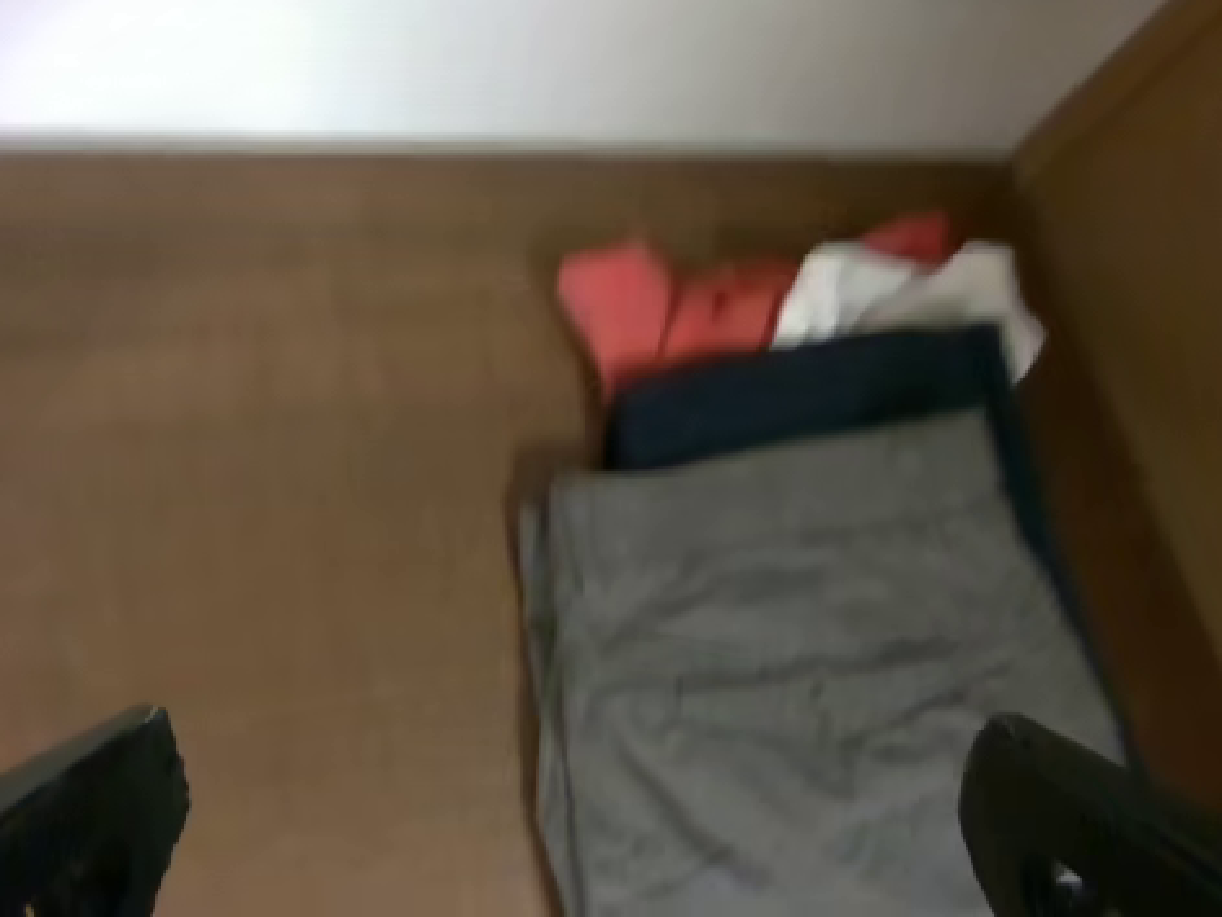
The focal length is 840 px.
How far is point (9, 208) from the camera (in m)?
0.393
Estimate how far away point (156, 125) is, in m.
0.423
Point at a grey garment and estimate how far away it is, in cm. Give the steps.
Position in the image: (796, 617)
Opposite edges: (541, 733), (1078, 646)
Apparent size = √((1078 − 541)² + (733 − 646)²) = 544 px
Real size ≈ 24.6 cm
Distance from the camera = focal length × real size / apparent size = 840 × 24.6 / 544 = 38.0 cm
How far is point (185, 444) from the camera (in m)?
0.371
